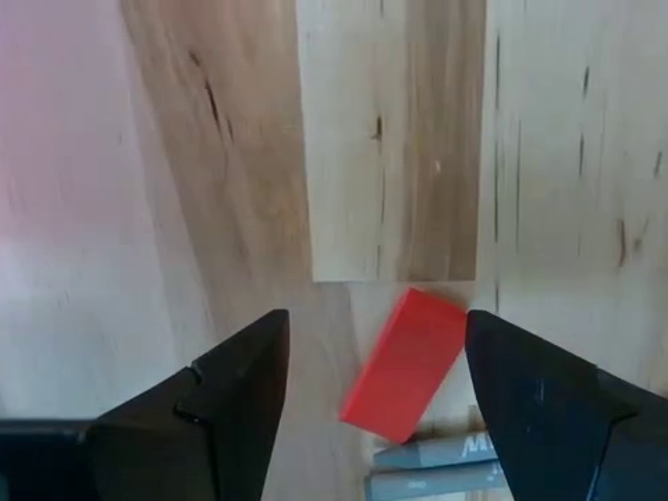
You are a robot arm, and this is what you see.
Report the depth value at the spot at (x=241, y=352).
=> 8.0cm
How much larger is the depth of the spot at (x=574, y=86) than that of the spot at (x=88, y=473)?
=> 6.9cm
Find the depth of the spot at (x=451, y=224).
=> 11.7cm
Depth of the spot at (x=274, y=471) from the viewer?
=> 14.7cm
